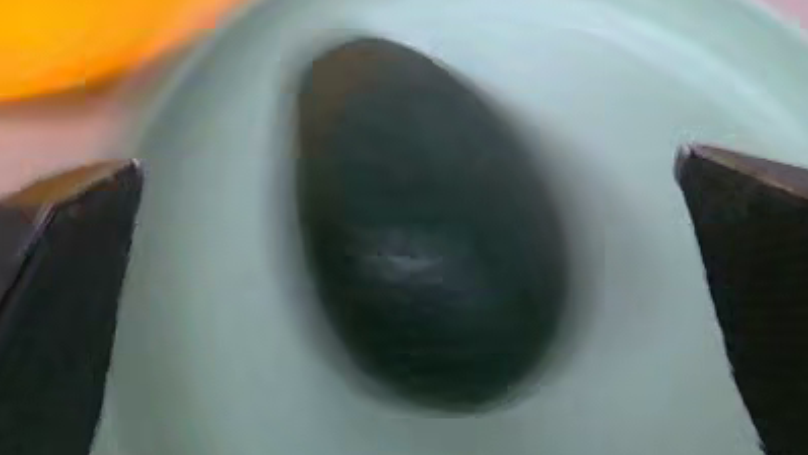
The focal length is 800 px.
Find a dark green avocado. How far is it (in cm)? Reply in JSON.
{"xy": [429, 212], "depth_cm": 14.6}
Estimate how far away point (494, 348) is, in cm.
14.2
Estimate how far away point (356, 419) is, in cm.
15.9
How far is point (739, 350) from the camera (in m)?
0.088
